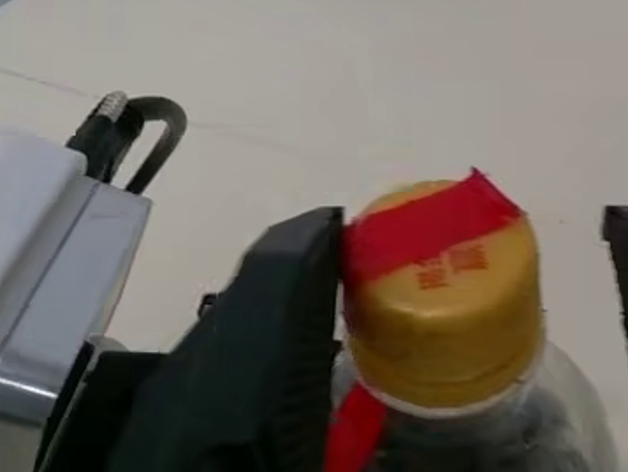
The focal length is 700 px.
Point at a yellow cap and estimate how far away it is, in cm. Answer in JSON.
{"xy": [445, 330], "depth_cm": 8.7}
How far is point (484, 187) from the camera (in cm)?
10.3
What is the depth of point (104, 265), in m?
0.103
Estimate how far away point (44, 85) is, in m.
0.488
